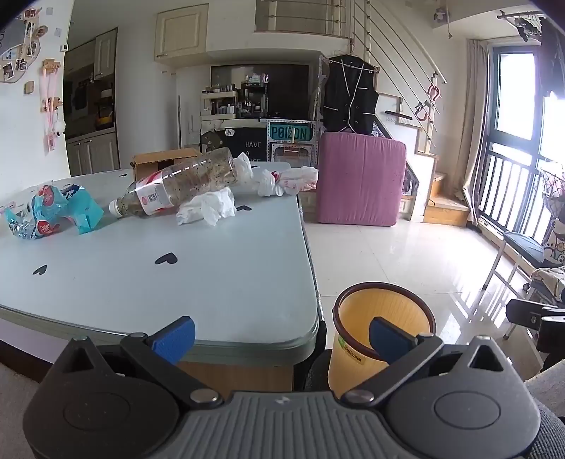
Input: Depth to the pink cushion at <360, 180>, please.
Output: 198cm
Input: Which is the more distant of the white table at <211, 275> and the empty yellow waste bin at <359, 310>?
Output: the empty yellow waste bin
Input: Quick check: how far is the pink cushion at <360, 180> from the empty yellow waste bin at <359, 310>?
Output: 158cm
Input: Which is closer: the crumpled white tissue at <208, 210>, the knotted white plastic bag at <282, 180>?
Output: the crumpled white tissue
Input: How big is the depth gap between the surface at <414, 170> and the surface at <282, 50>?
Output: 43cm
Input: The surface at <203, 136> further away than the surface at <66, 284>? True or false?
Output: true
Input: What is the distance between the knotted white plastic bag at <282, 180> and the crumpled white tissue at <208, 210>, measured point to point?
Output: 14cm
